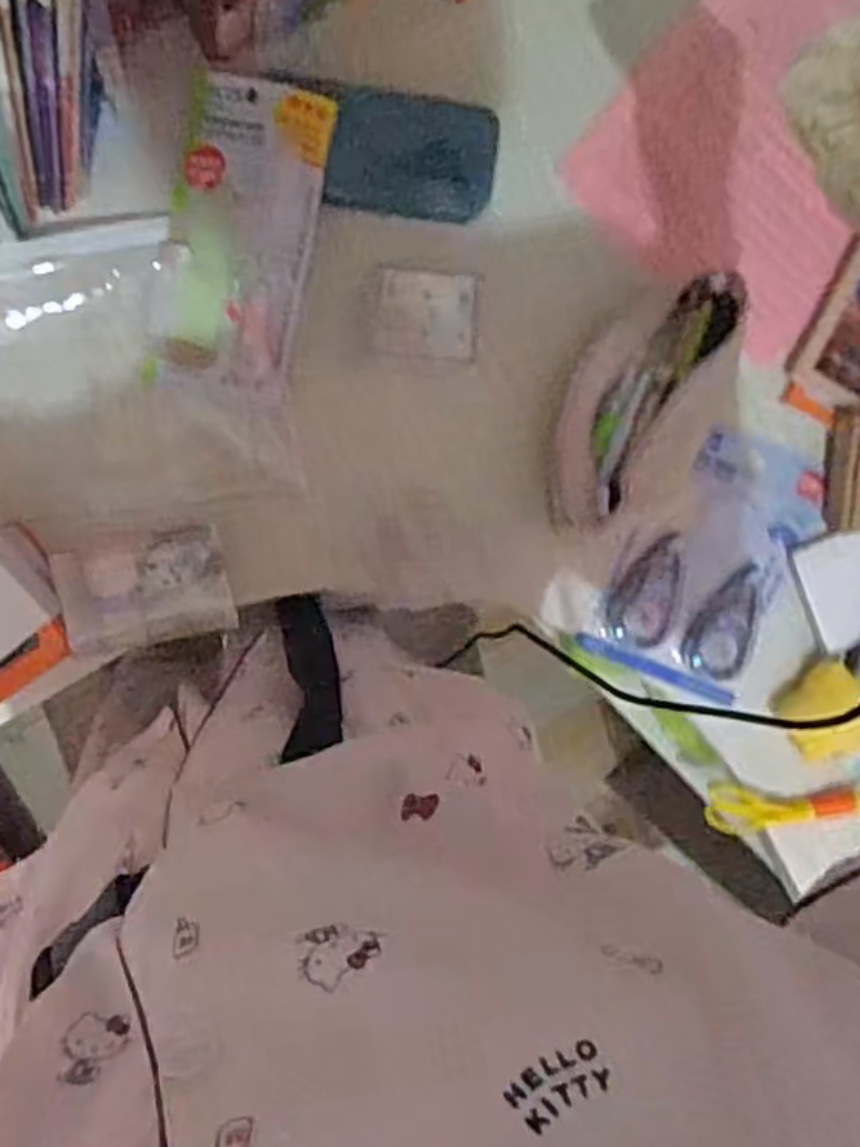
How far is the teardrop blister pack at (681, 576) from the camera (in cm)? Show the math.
Edges: (768, 439), (647, 677)
Actual size ~ 19.3 cm
Size in pixels = sqrt((768 - 647)**2 + (677 - 439)**2) = 267 px
Focal length ~ 920 px
Depth = focal length * actual size / size in pixels = 920 * 19.3 / 267 = 66.5 cm
